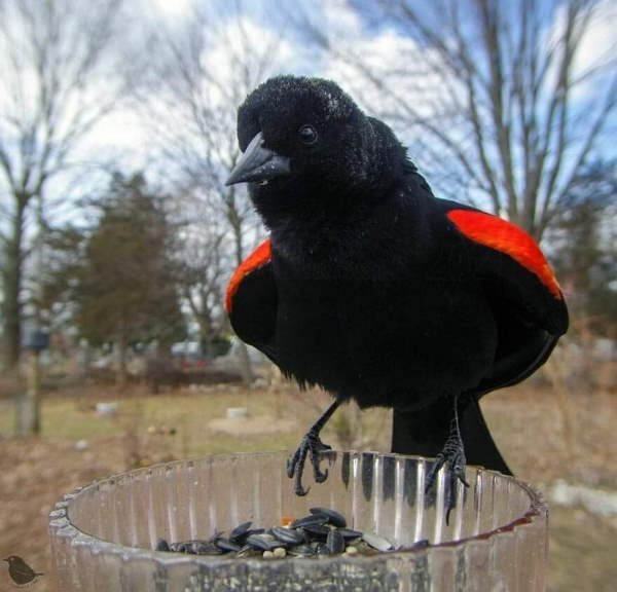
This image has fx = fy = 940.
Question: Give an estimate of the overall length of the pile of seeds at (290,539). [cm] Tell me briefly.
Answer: 6.9 cm, roughly.

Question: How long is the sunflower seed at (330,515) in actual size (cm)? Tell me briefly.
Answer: Around 1.1 cm, longest side.

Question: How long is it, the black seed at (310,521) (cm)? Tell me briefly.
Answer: Roughly 1.0 cm at its longest.

